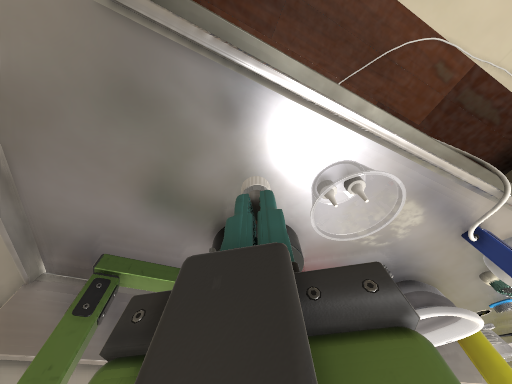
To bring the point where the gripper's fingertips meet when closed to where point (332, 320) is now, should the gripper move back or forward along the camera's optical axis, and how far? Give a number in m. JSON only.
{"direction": "back", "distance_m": 0.104}

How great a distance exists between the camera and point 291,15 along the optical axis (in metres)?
0.77

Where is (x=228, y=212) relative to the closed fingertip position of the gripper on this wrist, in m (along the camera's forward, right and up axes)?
(0.162, -0.047, -0.023)

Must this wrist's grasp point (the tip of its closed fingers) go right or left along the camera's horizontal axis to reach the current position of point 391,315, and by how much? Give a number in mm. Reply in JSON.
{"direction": "right", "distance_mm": 36}

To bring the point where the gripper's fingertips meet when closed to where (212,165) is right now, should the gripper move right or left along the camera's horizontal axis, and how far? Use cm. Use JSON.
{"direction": "left", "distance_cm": 6.2}

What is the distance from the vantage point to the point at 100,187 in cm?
28.1

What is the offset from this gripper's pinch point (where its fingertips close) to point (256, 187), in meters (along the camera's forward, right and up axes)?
(0.002, -0.001, 0.016)

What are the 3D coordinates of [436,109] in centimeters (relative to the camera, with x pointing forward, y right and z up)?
(100.8, 95.4, 43.6)

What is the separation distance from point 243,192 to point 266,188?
20 millimetres

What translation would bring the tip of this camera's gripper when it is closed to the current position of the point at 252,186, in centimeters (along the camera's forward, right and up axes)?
(0.1, -0.4, 1.6)

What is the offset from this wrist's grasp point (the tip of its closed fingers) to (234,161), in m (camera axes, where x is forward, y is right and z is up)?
(0.105, -0.031, 0.054)

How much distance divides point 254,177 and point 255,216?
1.54 inches

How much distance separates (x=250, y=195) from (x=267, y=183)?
20 mm

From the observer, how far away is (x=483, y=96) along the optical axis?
3.207 ft

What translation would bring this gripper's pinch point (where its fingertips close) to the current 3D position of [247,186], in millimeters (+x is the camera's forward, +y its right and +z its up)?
(3, -8, 16)

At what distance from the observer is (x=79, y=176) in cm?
26.9

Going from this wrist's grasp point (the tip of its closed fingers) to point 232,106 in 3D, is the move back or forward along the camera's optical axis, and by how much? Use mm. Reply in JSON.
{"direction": "forward", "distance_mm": 63}

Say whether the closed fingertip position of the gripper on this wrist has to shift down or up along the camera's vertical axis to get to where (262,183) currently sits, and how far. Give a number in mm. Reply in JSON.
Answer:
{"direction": "up", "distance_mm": 19}

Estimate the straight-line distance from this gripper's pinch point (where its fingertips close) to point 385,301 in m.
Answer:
0.11

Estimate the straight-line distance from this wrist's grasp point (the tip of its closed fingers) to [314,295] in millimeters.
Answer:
101
